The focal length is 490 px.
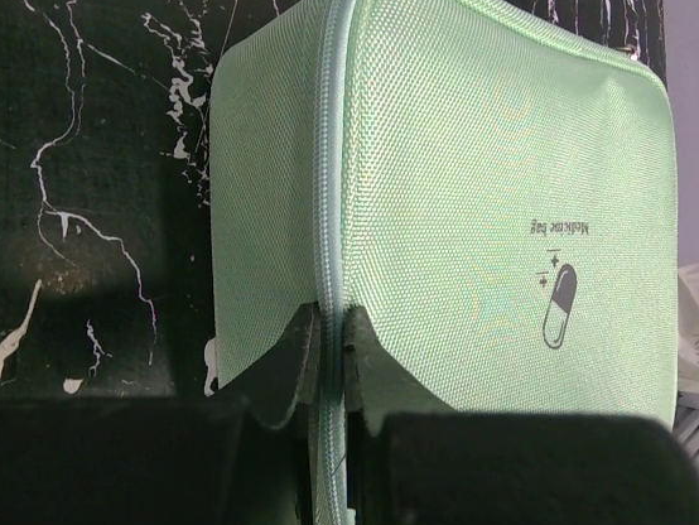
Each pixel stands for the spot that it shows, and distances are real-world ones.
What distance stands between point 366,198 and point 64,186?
110 millimetres

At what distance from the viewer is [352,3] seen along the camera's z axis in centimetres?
13.5

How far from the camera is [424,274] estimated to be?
15.8cm

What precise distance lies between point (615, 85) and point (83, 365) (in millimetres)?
269

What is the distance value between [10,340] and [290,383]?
5.01 inches

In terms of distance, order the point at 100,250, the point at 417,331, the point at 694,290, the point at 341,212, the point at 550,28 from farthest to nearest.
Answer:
the point at 694,290
the point at 550,28
the point at 100,250
the point at 417,331
the point at 341,212

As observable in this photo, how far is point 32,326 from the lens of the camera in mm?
165

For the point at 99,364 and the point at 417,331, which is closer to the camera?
the point at 417,331

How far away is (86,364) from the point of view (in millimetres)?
176

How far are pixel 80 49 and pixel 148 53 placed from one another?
0.081 feet

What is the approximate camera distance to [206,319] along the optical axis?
0.675 feet

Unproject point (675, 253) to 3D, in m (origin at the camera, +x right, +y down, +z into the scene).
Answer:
(0.194, -0.006, 0.294)

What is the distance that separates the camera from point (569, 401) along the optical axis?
224 millimetres

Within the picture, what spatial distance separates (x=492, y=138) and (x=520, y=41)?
0.146 ft

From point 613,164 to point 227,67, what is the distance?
0.621ft

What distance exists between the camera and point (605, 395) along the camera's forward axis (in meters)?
0.245

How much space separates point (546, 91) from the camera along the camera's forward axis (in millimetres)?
205

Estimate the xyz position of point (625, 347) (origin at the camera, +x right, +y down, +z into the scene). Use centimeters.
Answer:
(14.3, 4.4, 25.8)

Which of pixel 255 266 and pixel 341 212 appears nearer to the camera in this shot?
pixel 341 212

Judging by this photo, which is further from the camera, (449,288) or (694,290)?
(694,290)

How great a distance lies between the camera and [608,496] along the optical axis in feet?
0.102

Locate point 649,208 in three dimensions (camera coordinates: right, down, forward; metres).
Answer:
(0.163, -0.029, 0.269)

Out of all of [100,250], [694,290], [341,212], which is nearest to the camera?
[341,212]
